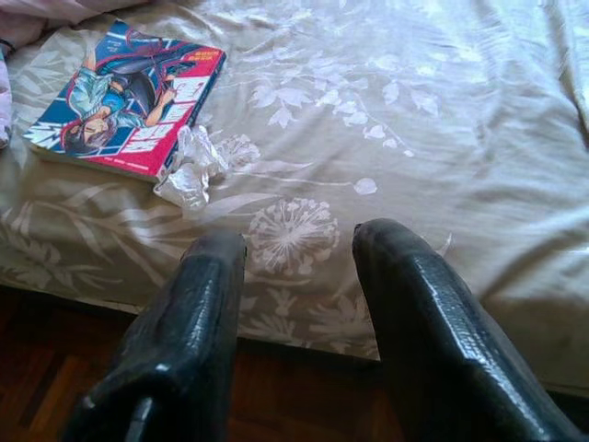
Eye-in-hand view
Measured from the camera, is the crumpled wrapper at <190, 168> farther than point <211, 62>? Nope.
